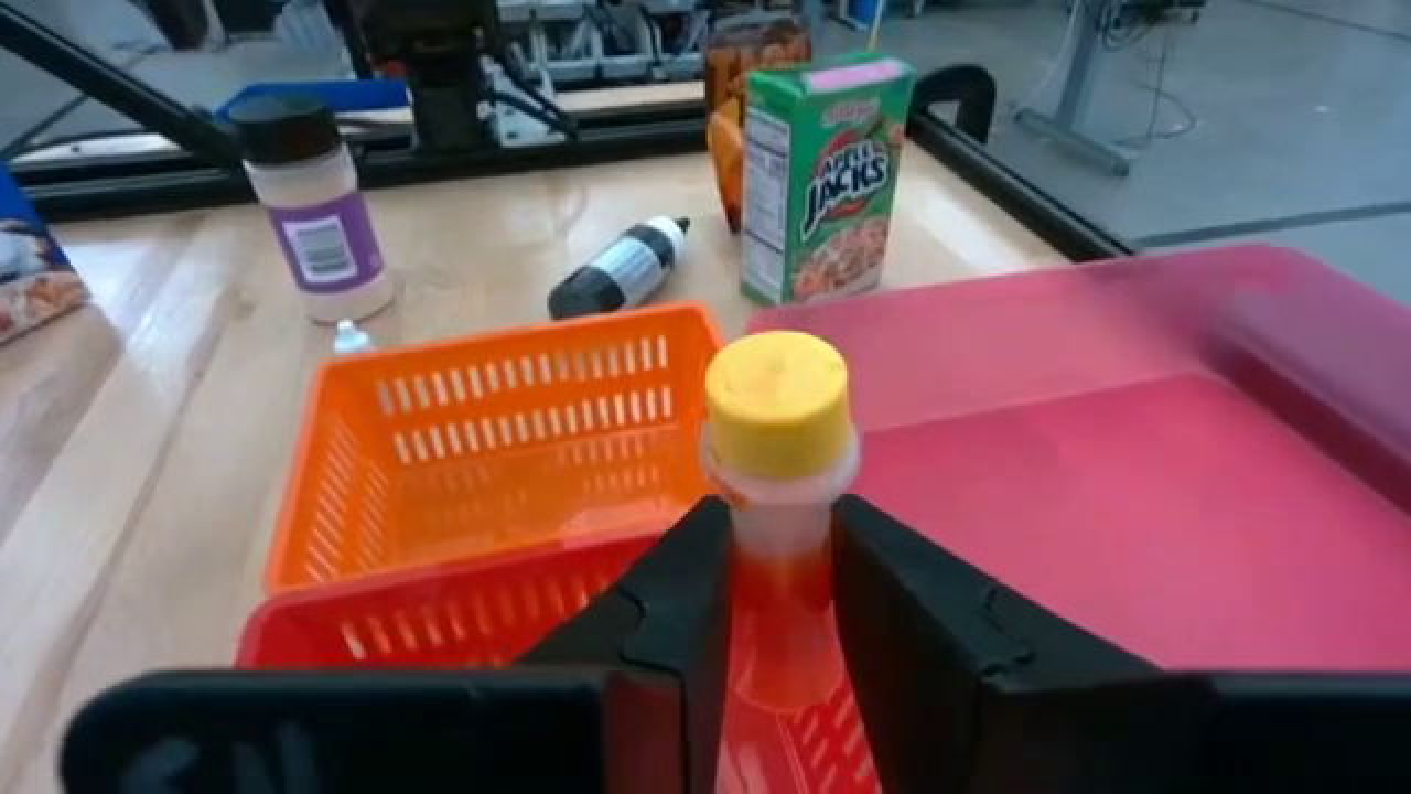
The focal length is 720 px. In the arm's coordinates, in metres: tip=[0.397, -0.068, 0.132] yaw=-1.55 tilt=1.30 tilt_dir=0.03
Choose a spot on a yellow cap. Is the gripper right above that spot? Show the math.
Yellow cap: at (777, 376)
Going straight down, the gripper lands at: (781, 523)
Error right in the image ≈ -0.001 m
Error up in the image ≈ -0.001 m
Image right, in the arm's axes = (cos(yaw), sin(yaw)) = (cos(-1.55), sin(-1.55)) = (0.021, -1.000)
Image up, in the arm's axes = (-sin(yaw), cos(yaw)) = (1.000, 0.021)
Move = error right × image right + error up × image up = -0.001 × (0.021, -1.000) + (-0.001) × (1.000, 0.021) = (-0.001, 0.001) m
New position = tip + move = (0.397, -0.068) + (-0.001, 0.001) = (0.396, -0.067) m
Length of the move = √((-0.001)² + 0.001²) = 0.001 m
Lined up (within 0.02 m)? 0.001 < 0.02, so yes
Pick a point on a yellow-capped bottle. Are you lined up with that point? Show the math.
Yellow-capped bottle: at (781, 451)
Going straight down, the gripper lands at: (781, 523)
Error right in the image ≈ -0.001 m
Error up in the image ≈ -0.009 m, after correcting for the viewing angle (in raw pixels, the point is above the landing spot)
Image right, in the arm's axes = (cos(yaw), sin(yaw)) = (cos(-1.55), sin(-1.55)) = (0.021, -1.000)
Image up, in the arm's axes = (-sin(yaw), cos(yaw)) = (1.000, 0.021)
Move = error right × image right + error up × image up = -0.001 × (0.021, -1.000) + (-0.009) × (1.000, 0.021) = (-0.009, 0.001) m
New position = tip + move = (0.397, -0.068) + (-0.009, 0.001) = (0.388, -0.067) m
Length of the move = √((-0.009)² + 0.001²) = 0.009 m
Lined up (within 0.02 m)? 0.009 < 0.02, so yes
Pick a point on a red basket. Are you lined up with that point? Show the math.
Red basket: at (448, 616)
Going straight down, the gripper lands at: (781, 523)
Error right in the image ≈ -0.088 m
Error up in the image ≈ 0.052 m, after correcting for the viewing angle (in raw pixels, the point is below the landing spot)
Image right, in the arm's axes = (cos(yaw), sin(yaw)) = (cos(-1.55), sin(-1.55)) = (0.021, -1.000)
Image up, in the arm's axes = (-sin(yaw), cos(yaw)) = (1.000, 0.021)
Move = error right × image right + error up × image up = -0.088 × (0.021, -1.000) + 0.052 × (1.000, 0.021) = (0.050, 0.089) m
New position = tip + move = (0.397, -0.068) + (0.050, 0.089) = (0.447, 0.021) m
Length of the move = √(0.050² + 0.089²) = 0.102 m
Lined up (within 0.02 m)? 0.102 ≥ 0.02, so no
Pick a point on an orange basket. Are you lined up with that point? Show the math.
Orange basket: at (497, 442)
Going straight down, the gripper lands at: (781, 523)
Error right in the image ≈ -0.105 m
Error up in the image ≈ 0.157 m
Image right, in the arm's axes = (cos(yaw), sin(yaw)) = (cos(-1.55), sin(-1.55)) = (0.021, -1.000)
Image up, in the arm's axes = (-sin(yaw), cos(yaw)) = (1.000, 0.021)
Move = error right × image right + error up × image up = -0.105 × (0.021, -1.000) + 0.157 × (1.000, 0.021) = (0.155, 0.108) m
New position = tip + move = (0.397, -0.068) + (0.155, 0.108) = (0.552, 0.040) m
Length of the move = √(0.155² + 0.108²) = 0.189 m
Lined up (within 0.02 m)? 0.189 ≥ 0.02, so no
